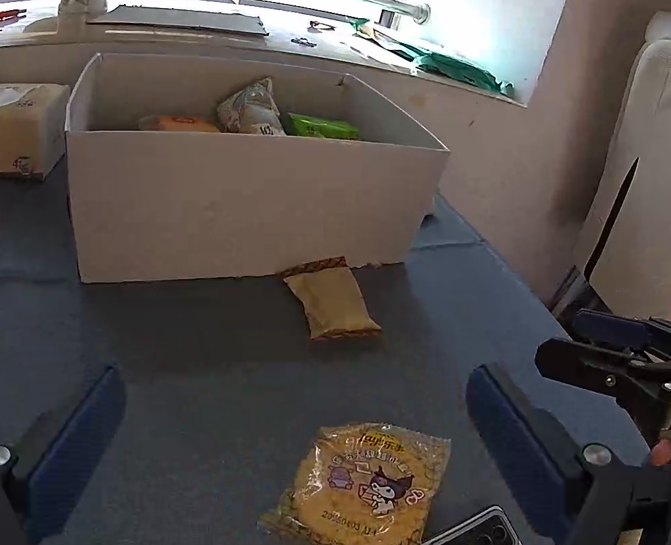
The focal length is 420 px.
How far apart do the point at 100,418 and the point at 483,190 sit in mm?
847

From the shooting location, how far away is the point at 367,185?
30.4 centimetres

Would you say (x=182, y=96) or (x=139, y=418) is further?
(x=182, y=96)

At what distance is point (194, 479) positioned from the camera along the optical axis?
19.1 centimetres

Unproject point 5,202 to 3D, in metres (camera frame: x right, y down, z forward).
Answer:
(-0.308, -0.062, 0.295)

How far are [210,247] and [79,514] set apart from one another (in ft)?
0.648

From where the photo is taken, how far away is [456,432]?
0.861 ft

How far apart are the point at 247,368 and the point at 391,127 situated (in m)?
0.270

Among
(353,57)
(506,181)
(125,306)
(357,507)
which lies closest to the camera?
(357,507)

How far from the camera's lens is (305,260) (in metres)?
0.333

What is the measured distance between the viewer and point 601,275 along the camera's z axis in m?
0.813

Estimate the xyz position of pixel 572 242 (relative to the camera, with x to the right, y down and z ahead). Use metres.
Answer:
(0.760, -0.084, 1.171)

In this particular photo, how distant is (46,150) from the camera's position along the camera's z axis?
322 millimetres

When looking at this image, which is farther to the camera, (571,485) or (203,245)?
(203,245)

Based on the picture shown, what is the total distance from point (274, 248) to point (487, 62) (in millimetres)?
751

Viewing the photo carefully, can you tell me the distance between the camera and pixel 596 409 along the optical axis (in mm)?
309

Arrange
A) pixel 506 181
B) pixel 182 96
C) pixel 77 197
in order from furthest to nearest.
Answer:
pixel 506 181
pixel 182 96
pixel 77 197

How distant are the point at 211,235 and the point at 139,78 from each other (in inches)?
8.28

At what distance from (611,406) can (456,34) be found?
2.857 ft

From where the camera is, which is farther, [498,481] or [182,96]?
[182,96]

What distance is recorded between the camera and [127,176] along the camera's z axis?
0.221 m

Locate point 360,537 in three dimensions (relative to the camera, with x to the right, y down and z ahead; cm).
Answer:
(1.5, 13.0, 17.4)

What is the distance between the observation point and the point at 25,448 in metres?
0.063
